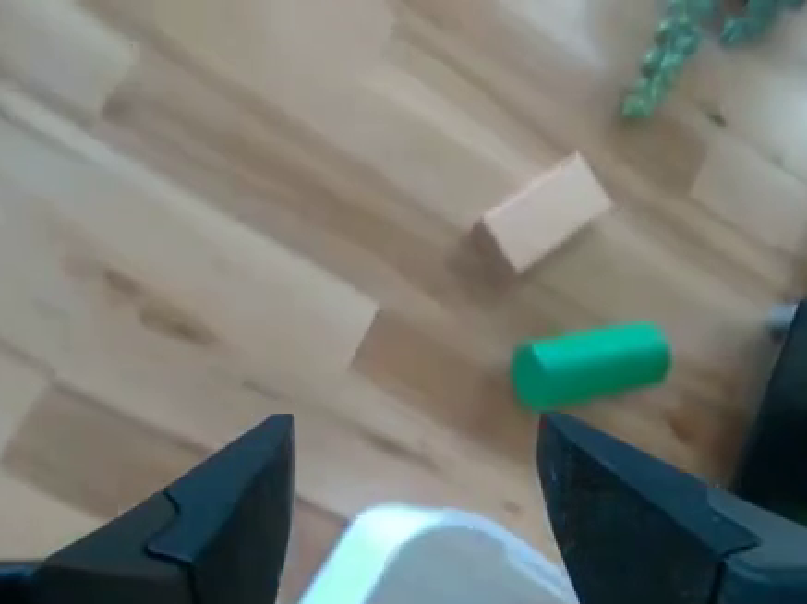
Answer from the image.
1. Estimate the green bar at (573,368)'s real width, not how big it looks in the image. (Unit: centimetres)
2.9 centimetres
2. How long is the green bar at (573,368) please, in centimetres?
7.0 centimetres
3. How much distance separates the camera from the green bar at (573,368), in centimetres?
26.0 centimetres
